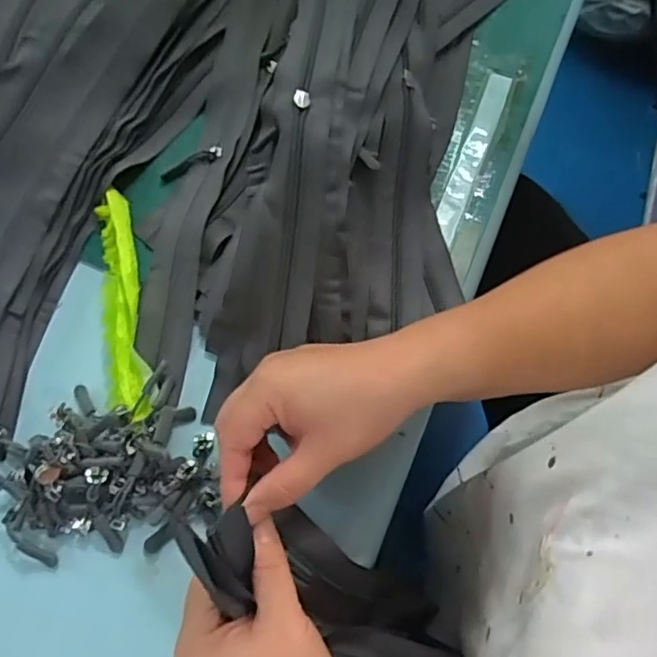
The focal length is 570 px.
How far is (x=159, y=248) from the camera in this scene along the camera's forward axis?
16.60 inches

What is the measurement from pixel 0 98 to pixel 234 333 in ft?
0.798

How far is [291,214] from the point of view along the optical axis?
0.363 meters

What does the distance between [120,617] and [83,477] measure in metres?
0.084

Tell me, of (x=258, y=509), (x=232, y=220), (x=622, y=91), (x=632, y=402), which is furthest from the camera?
(x=622, y=91)

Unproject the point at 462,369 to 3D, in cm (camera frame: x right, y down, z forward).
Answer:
(7.5, 2.3, 31.6)

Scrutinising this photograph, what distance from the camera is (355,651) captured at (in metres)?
0.335

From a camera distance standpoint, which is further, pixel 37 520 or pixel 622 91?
pixel 622 91

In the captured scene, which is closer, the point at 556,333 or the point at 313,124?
the point at 556,333

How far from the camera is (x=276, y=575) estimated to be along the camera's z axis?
0.298m

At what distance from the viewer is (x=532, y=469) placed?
30.3cm

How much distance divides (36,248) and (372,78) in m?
0.262

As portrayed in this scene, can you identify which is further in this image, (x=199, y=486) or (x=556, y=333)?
(x=199, y=486)

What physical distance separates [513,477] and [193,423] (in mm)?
204

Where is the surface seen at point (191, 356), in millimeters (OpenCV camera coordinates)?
(-93, 19, 402)

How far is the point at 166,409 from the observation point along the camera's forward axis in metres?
0.382

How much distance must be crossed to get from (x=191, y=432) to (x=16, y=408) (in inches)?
4.58

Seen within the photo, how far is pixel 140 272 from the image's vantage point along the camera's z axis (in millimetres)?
421

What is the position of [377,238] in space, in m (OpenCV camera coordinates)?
(0.035, -0.065, 0.407)

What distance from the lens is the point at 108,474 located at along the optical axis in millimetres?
357

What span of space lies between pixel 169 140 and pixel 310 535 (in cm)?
31.8

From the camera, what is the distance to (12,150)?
41.6 cm

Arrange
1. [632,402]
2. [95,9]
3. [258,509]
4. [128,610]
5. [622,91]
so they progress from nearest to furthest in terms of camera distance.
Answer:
[632,402] → [258,509] → [128,610] → [95,9] → [622,91]
